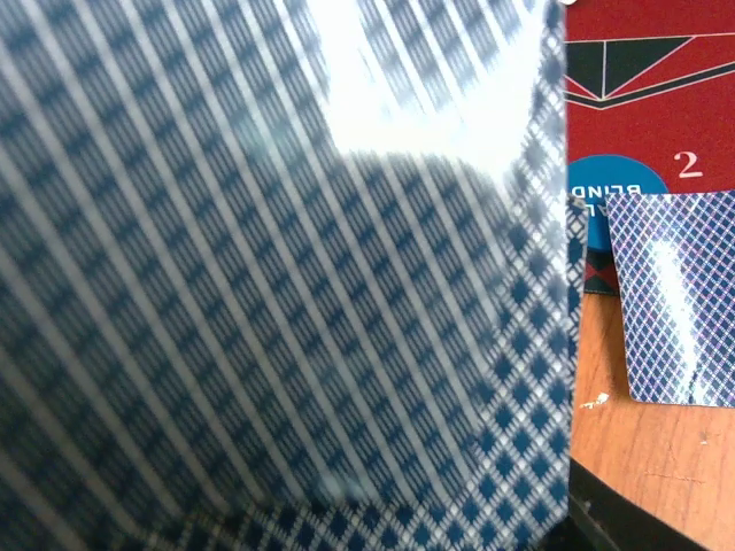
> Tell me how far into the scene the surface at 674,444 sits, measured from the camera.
6.1 in
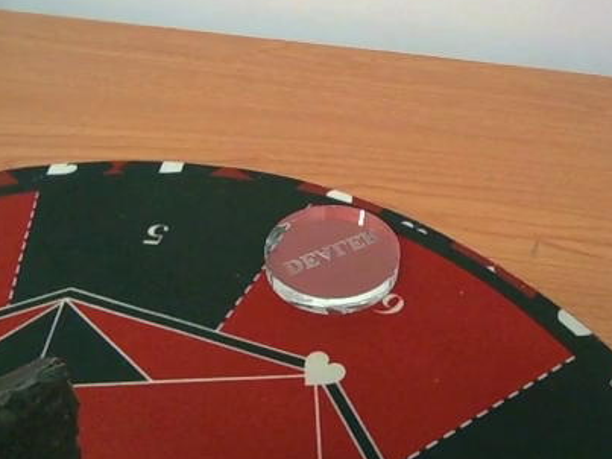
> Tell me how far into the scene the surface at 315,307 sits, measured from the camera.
9.7 in
